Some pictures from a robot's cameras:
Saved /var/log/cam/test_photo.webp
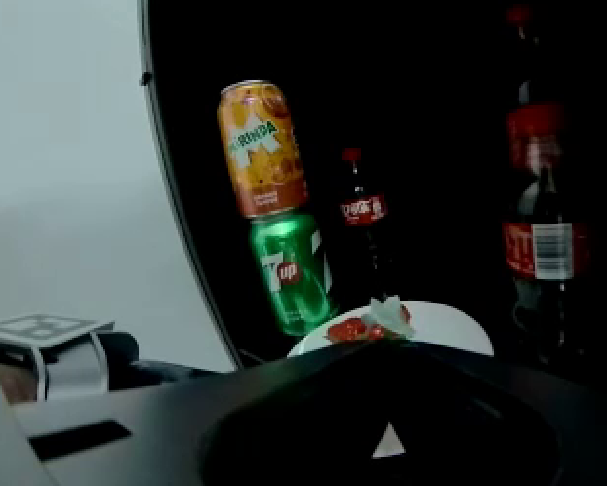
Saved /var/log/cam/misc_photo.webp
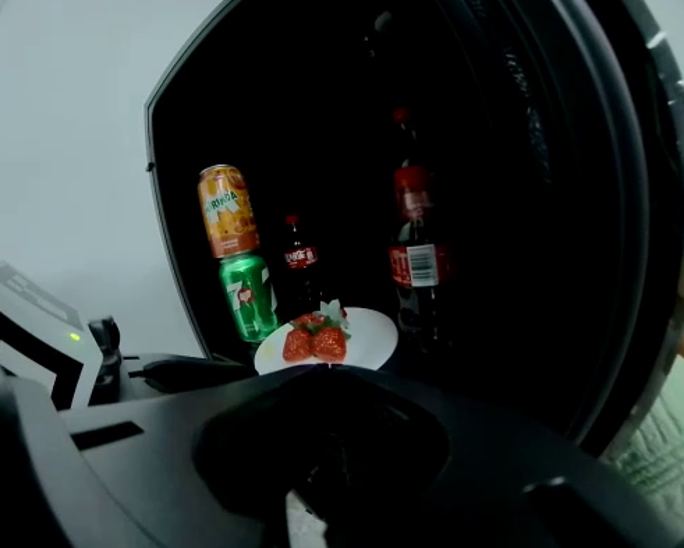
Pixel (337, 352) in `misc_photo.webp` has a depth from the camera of 18 cm.
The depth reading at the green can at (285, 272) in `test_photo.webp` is 26 cm.
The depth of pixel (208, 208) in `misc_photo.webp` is 21 cm.
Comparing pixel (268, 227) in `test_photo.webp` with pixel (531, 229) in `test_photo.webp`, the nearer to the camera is pixel (531, 229) in `test_photo.webp`.
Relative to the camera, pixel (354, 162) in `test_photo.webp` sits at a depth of 35 cm.
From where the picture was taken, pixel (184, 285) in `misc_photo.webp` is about 23 cm away.
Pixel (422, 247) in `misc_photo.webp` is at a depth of 15 cm.
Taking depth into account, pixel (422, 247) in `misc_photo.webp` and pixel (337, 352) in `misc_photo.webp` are 11 cm apart.
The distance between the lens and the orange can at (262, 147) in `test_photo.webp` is 23 cm.
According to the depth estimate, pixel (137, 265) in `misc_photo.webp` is 40 cm from the camera.
